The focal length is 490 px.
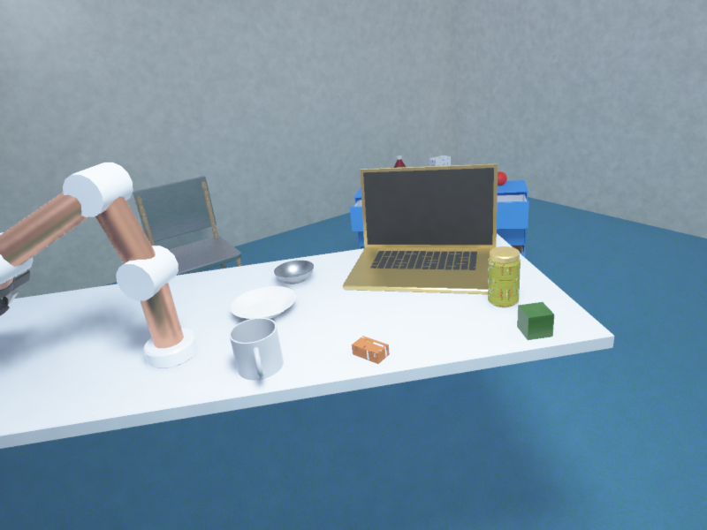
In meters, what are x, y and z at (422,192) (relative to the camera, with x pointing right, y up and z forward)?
(0.184, 0.193, 1.297)

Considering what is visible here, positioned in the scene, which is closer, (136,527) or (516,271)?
(516,271)

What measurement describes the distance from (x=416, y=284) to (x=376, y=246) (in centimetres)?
26.4

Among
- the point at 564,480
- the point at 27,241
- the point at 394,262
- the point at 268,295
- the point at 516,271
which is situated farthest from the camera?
the point at 564,480

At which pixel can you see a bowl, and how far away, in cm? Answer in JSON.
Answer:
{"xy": [293, 271], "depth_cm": 129.3}

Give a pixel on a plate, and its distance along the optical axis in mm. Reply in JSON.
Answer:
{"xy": [262, 302], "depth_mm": 1161}

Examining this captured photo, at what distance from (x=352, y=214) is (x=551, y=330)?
5.608 feet

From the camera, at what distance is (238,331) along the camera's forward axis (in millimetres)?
926

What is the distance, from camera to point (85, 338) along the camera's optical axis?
1.098 m

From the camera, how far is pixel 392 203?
4.355ft

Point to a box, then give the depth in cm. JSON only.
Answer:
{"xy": [370, 349], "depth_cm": 90.4}

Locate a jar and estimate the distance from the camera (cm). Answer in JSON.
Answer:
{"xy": [504, 276], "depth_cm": 99.9}

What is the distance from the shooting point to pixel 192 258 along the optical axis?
2811mm

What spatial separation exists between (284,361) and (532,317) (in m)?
0.473

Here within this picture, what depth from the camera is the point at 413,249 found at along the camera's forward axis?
1337 millimetres

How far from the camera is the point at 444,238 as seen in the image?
1.317 m

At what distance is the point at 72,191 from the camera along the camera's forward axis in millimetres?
831

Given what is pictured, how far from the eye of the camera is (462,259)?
4.086 feet

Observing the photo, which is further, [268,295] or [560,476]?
[560,476]

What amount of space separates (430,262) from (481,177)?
0.825 feet

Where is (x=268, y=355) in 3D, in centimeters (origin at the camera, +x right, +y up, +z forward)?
(-15.4, -16.4, 88.3)
